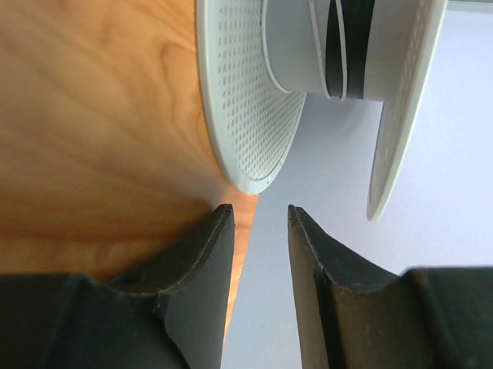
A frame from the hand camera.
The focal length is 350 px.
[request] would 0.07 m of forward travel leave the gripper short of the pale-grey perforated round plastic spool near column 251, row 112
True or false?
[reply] false
